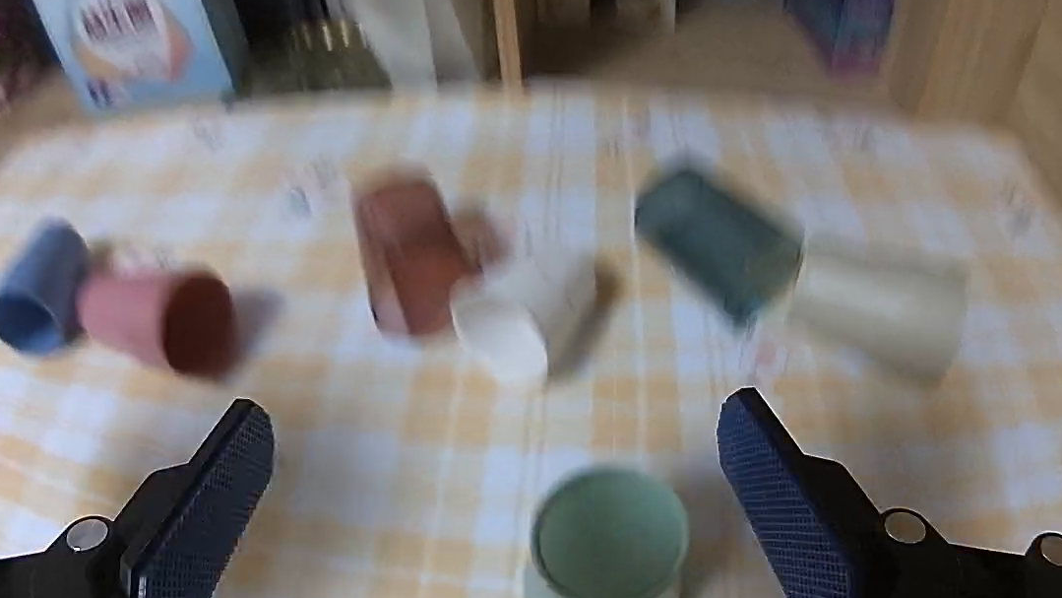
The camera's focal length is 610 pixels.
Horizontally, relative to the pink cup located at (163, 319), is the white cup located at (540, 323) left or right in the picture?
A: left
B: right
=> B
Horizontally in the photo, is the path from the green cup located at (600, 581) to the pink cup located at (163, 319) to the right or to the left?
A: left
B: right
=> A
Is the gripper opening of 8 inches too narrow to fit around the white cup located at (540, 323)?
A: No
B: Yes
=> A
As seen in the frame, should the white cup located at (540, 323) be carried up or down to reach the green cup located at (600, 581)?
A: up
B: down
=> B
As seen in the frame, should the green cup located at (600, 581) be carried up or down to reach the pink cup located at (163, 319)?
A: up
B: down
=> A
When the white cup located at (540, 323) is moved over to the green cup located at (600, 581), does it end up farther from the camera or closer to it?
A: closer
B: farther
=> A
